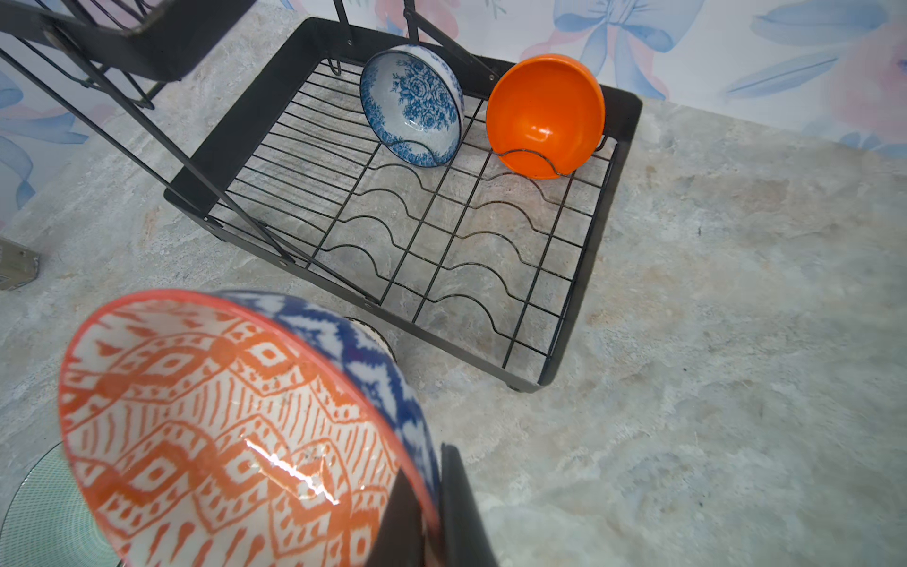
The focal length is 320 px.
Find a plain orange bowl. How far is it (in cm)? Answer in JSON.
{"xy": [546, 103], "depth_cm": 31.0}
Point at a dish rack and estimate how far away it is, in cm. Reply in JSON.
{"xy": [458, 249], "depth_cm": 34.0}
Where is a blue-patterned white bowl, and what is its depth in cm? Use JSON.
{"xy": [411, 93], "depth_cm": 35.6}
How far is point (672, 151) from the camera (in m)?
0.361
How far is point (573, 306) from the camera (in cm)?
24.5
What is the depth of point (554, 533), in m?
0.252
